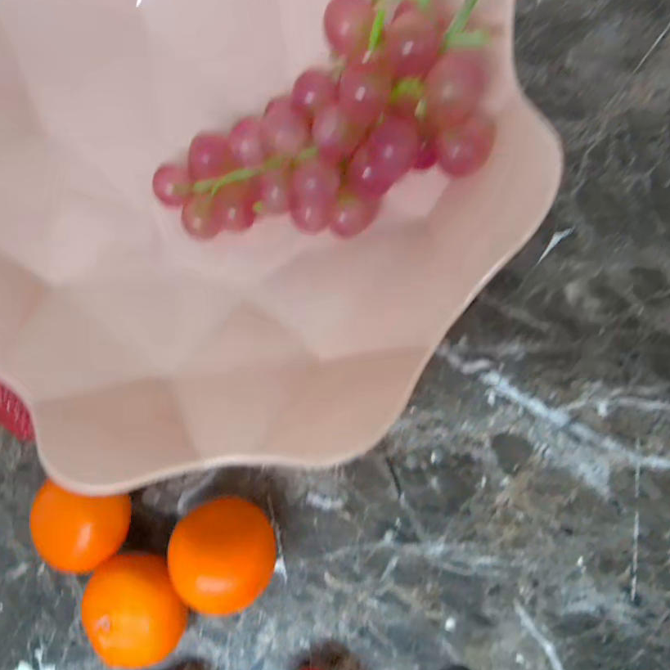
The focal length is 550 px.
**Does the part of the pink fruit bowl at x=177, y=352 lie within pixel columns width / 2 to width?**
no

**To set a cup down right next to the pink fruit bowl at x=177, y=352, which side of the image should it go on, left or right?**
left

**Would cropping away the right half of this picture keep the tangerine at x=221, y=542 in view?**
yes

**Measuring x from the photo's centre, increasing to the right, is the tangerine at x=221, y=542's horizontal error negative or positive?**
negative

